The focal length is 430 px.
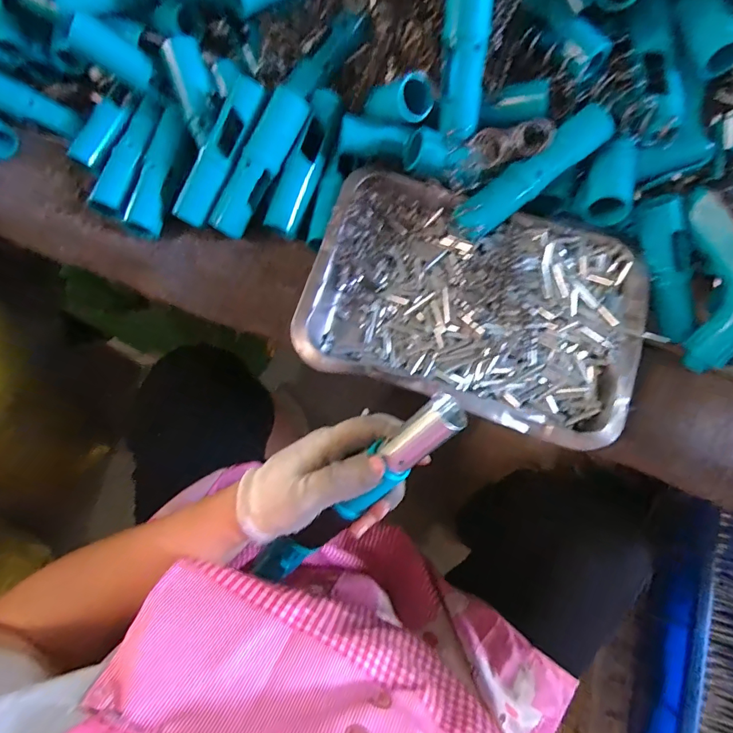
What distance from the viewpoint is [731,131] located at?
337 mm

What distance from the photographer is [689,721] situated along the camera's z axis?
454 millimetres

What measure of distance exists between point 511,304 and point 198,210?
26.4 centimetres

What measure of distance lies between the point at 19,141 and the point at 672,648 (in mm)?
907

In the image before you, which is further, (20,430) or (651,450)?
(20,430)

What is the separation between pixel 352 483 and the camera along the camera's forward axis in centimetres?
26.3

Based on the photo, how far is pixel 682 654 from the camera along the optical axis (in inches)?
19.57

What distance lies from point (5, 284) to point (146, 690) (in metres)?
0.623

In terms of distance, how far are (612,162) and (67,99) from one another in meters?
0.519

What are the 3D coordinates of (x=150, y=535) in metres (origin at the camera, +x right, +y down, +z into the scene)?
(-0.157, 0.123, 0.312)

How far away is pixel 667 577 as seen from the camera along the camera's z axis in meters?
0.575

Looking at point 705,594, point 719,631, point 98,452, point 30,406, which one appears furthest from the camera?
point 98,452

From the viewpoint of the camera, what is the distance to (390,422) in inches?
11.36

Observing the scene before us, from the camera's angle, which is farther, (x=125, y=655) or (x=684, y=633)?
(x=684, y=633)

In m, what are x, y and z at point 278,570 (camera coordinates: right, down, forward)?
(-0.071, 0.164, 0.345)

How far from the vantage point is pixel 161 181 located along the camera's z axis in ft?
1.206

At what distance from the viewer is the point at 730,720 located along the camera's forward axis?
0.540 m

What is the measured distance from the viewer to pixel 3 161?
1.311 ft

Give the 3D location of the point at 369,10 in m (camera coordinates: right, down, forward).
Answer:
(0.003, -0.298, 0.359)

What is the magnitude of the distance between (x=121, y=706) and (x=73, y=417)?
2.467ft

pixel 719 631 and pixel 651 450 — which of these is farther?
pixel 719 631

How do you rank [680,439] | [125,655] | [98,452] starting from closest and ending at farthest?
[125,655] → [680,439] → [98,452]

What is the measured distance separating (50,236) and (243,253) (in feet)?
0.600
